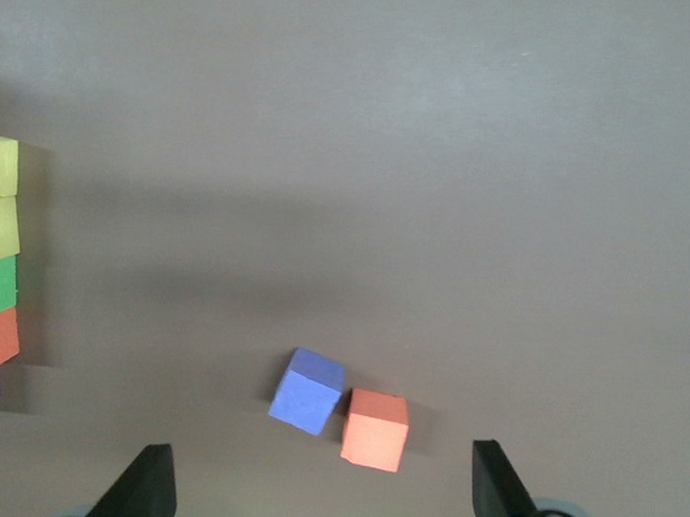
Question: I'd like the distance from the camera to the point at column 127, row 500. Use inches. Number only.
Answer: 4.7

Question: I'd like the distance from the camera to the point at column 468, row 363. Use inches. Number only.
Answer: 22.5

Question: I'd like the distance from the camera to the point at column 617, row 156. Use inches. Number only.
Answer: 20.1

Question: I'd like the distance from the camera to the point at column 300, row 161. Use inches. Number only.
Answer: 20.7

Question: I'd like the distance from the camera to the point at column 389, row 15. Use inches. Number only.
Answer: 19.3

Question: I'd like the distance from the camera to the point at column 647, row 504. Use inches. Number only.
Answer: 23.9

